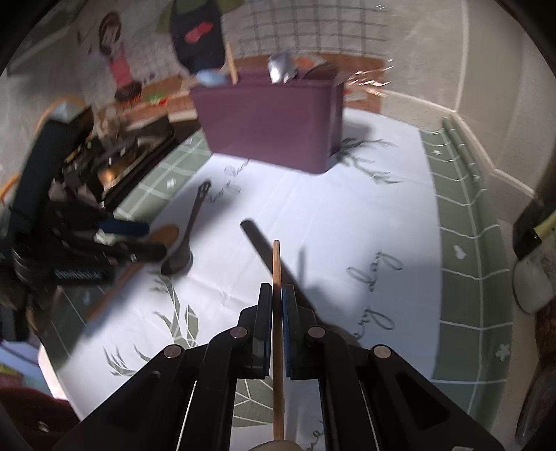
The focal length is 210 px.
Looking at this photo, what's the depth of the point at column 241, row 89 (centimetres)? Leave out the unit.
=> 18.0
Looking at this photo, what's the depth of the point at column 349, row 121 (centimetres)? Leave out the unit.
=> 31.2
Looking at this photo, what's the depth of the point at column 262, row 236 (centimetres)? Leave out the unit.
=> 18.8
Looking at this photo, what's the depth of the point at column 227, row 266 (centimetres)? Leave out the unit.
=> 17.3
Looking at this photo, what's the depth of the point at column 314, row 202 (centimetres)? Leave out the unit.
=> 20.6
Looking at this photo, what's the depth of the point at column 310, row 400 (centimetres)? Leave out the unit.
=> 10.4
